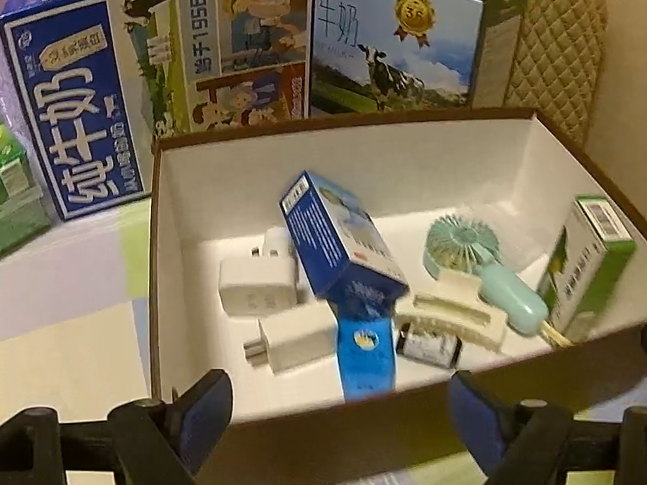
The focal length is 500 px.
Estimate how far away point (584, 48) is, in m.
0.759
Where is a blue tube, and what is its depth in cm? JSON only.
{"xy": [367, 355], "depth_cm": 36.5}
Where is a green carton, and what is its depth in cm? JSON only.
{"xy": [590, 261], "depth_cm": 32.3}
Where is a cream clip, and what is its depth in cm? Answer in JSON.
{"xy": [455, 318], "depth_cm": 37.2}
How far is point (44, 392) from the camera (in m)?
0.329
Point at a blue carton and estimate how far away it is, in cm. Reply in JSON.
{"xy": [333, 240], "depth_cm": 35.6}
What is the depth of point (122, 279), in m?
0.414
